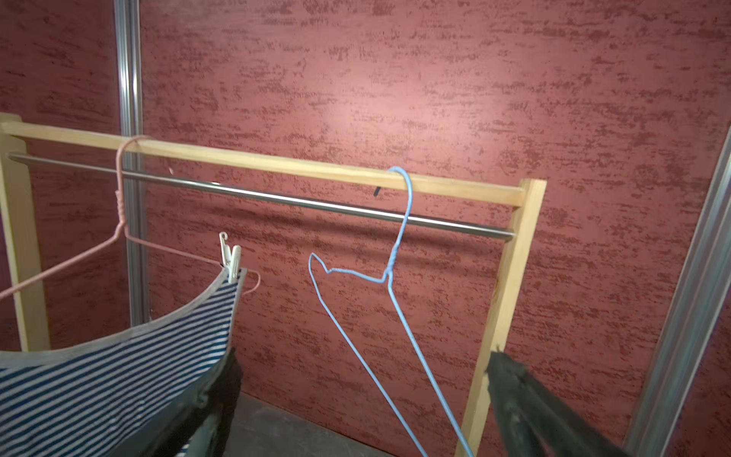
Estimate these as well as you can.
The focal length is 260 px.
<question>Identify whether the white clothespin is left or right of the gripper in the image.</question>
<answer>left</answer>
<question>how far in front of the tool tip is the white clothespin, along the approach
Give it in cm. Leave out the unit.</question>
<answer>26.9</answer>
